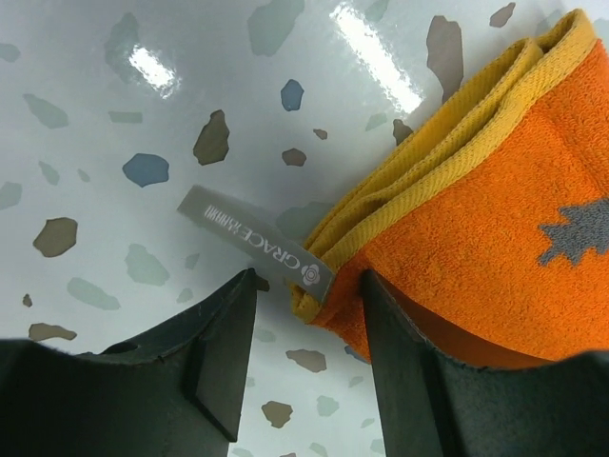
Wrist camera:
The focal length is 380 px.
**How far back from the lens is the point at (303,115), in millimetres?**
About 126 mm.

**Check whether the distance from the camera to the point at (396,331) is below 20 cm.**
Yep.

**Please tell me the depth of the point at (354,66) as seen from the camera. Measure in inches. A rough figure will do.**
About 5 in.

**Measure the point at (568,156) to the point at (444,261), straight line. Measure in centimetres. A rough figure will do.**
About 6 cm.

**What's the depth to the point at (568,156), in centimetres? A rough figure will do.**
About 13 cm.

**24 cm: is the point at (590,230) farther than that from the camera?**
Nope.

